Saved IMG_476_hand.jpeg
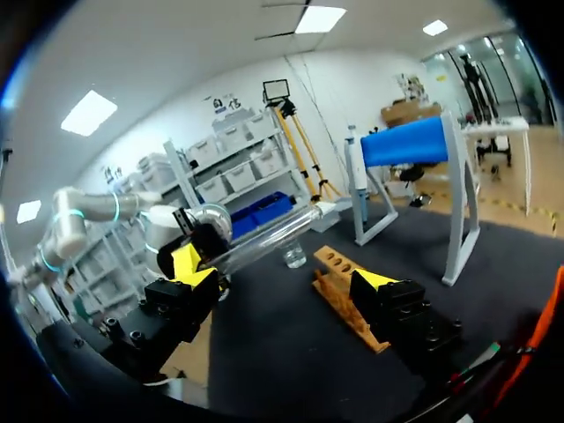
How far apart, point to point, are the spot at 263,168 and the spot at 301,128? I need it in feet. It's about 3.5 feet.
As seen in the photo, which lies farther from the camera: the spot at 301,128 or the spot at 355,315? The spot at 301,128 is further.
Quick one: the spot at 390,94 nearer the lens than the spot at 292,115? no
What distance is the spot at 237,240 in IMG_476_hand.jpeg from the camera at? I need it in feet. Estimated at 6.1 feet.
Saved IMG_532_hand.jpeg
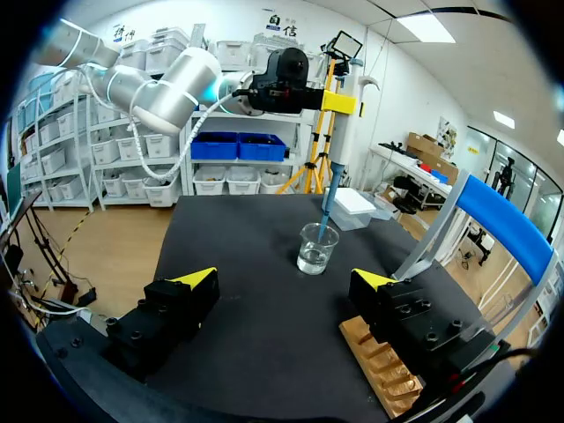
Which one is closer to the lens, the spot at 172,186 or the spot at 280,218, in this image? That's the spot at 280,218.
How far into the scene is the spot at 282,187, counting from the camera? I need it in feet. Roughly 6.0 feet from the viewpoint.
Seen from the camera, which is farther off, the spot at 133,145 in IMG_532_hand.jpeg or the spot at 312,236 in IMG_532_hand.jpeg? The spot at 133,145 in IMG_532_hand.jpeg is farther.
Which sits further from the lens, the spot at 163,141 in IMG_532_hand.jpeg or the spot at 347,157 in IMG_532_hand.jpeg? The spot at 163,141 in IMG_532_hand.jpeg is deeper.
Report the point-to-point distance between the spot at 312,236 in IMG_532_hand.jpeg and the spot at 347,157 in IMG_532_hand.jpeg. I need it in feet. Close to 0.5 feet.
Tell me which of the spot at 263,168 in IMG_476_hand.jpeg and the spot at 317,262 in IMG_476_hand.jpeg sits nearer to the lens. The spot at 317,262 in IMG_476_hand.jpeg is closest.
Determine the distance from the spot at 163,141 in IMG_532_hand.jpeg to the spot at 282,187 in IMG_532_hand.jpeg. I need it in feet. 4.0 feet or so.
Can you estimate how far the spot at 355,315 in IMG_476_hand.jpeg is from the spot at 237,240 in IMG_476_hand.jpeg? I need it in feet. It comes to 5.7 feet.
